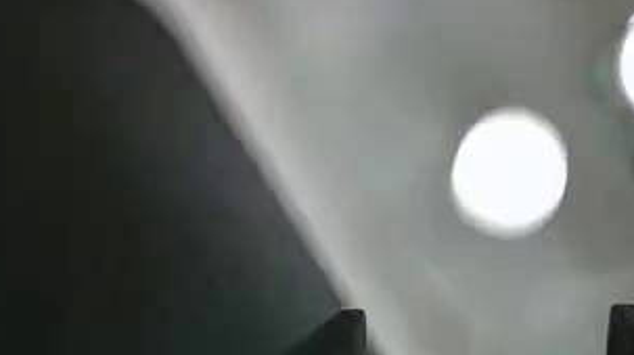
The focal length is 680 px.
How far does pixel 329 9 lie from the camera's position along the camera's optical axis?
219mm

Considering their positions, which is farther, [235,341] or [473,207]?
[235,341]

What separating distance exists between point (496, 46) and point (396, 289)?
0.273 feet

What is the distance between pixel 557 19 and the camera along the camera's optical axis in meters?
0.204

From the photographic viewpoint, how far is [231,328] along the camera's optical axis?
0.237 metres

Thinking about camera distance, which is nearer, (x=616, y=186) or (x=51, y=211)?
(x=616, y=186)

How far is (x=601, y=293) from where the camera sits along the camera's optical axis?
0.674ft

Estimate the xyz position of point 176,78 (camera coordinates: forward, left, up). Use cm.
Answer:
(23.3, 4.4, 3.2)

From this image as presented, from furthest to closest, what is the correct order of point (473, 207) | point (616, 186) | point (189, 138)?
1. point (189, 138)
2. point (616, 186)
3. point (473, 207)

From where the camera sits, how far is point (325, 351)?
8.7cm

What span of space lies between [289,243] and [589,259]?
9.8 cm

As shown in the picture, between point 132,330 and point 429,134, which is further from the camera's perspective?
point 132,330

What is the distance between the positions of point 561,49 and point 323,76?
0.075m

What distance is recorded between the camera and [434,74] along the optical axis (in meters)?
0.214

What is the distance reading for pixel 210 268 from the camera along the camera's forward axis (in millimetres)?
236

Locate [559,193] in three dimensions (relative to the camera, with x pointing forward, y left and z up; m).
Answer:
(0.149, -0.055, -0.003)

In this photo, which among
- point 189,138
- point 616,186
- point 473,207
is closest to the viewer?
point 473,207

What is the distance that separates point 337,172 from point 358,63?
3.5 centimetres

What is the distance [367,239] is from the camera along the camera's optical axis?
22.0cm

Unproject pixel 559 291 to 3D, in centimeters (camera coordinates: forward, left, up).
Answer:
(20.9, -7.8, -3.7)

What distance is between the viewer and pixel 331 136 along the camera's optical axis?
0.221 m

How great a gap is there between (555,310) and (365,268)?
6.3cm

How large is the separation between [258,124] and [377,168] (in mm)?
52
